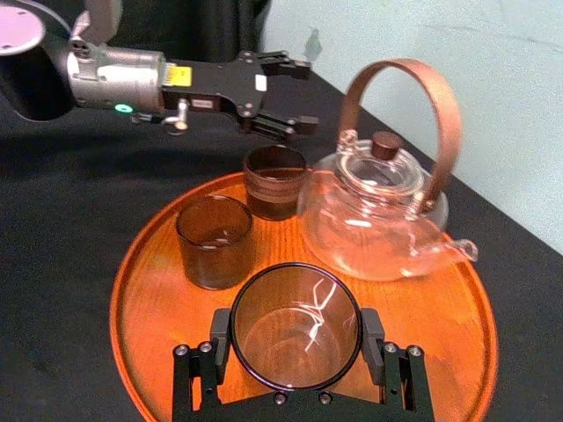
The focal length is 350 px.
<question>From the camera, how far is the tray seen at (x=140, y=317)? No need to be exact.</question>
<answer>approx. 11 inches</answer>
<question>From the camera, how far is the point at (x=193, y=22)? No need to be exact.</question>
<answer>approx. 34 inches</answer>
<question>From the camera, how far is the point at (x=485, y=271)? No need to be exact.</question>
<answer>approx. 14 inches</answer>
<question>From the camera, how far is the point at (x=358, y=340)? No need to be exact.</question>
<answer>approx. 7 inches</answer>
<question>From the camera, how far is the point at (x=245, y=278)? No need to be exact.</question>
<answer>approx. 13 inches</answer>
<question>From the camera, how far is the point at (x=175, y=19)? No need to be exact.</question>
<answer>approx. 33 inches</answer>
